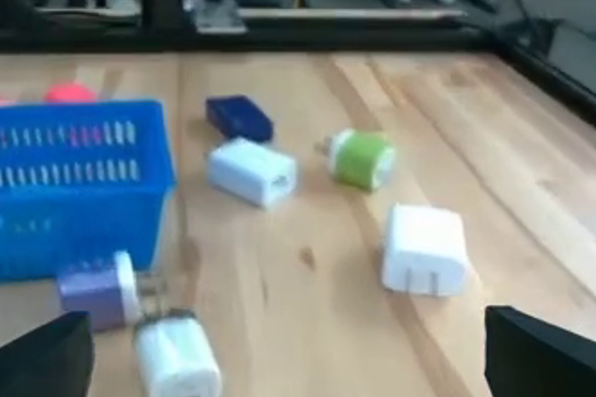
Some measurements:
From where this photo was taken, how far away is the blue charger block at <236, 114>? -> Roughly 0.455 m from the viewpoint.
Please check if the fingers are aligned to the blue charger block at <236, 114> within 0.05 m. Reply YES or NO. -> YES
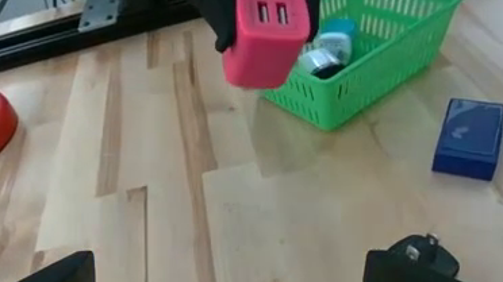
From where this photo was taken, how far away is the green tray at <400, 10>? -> Roughly 0.378 m from the viewpoint.
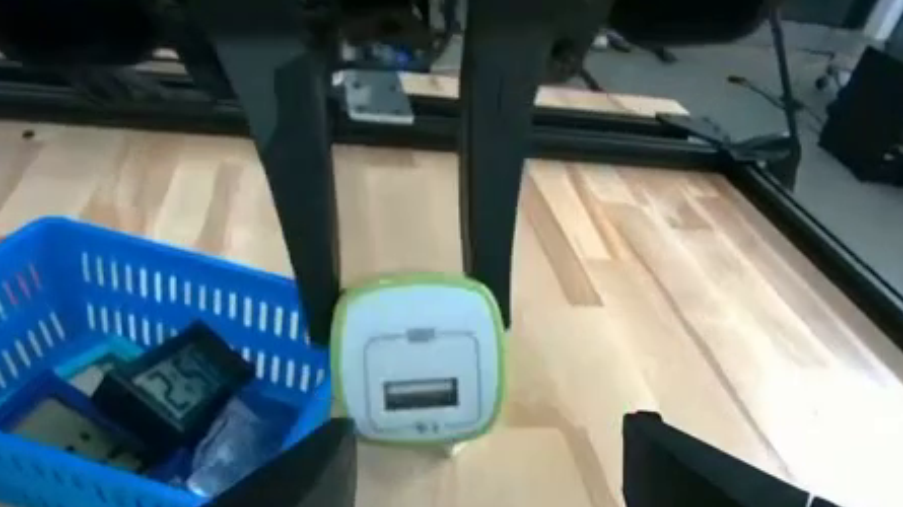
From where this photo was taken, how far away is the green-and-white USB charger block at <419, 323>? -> Roughly 0.109 m from the viewpoint.
